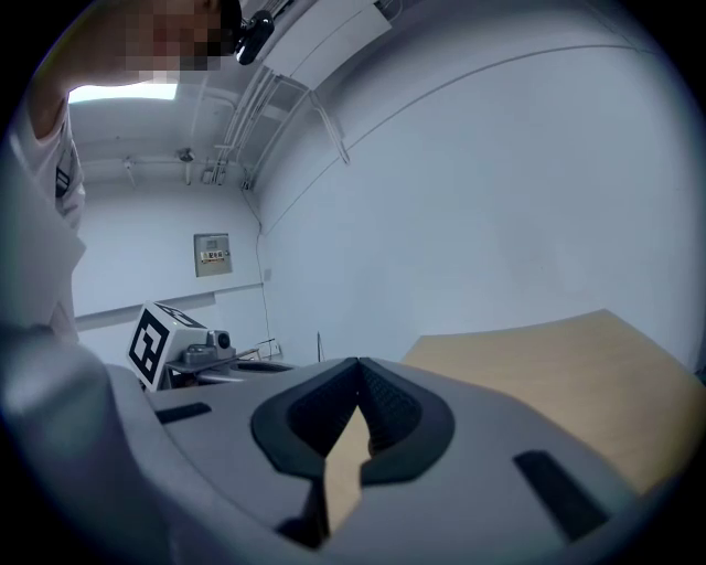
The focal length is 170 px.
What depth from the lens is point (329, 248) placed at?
1290 millimetres

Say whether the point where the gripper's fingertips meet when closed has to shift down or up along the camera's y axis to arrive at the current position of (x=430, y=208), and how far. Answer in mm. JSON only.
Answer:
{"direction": "up", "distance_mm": 420}

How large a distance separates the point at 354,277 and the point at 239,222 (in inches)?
77.67

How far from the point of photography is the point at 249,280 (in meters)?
1.99

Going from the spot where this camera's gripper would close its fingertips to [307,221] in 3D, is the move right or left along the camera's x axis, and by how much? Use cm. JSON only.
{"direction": "left", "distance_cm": 42.7}

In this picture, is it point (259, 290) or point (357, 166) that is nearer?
point (357, 166)

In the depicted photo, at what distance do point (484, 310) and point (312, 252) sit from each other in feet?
4.29

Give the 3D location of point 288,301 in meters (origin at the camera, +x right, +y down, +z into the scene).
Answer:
(-0.779, 0.258, 1.860)

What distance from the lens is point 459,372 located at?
47.8 centimetres

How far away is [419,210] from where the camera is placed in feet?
2.66

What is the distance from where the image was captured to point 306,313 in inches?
64.59

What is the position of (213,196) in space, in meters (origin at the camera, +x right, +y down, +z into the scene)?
(-1.960, -1.145, 1.754)

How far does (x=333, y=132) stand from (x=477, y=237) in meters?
1.26

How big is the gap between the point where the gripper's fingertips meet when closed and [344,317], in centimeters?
120.4

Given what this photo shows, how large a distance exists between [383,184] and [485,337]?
978 mm

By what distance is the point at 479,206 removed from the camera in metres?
0.62

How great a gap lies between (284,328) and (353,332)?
126.8 centimetres

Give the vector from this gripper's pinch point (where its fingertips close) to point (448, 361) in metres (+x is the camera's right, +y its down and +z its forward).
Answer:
(0.372, 0.268, 0.461)

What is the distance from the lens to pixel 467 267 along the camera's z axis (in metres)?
0.71

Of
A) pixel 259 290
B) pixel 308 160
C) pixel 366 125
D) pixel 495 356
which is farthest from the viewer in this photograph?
pixel 259 290

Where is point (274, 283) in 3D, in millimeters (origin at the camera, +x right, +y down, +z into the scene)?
(-1061, 44, 2056)

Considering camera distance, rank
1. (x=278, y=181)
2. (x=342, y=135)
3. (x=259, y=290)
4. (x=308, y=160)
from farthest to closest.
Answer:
(x=259, y=290) > (x=278, y=181) > (x=308, y=160) > (x=342, y=135)

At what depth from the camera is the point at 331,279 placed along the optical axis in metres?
1.32

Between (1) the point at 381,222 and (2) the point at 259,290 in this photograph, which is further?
(2) the point at 259,290

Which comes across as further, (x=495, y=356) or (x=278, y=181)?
(x=278, y=181)

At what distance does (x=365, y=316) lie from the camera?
114.8cm

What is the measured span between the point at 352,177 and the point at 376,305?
891 mm
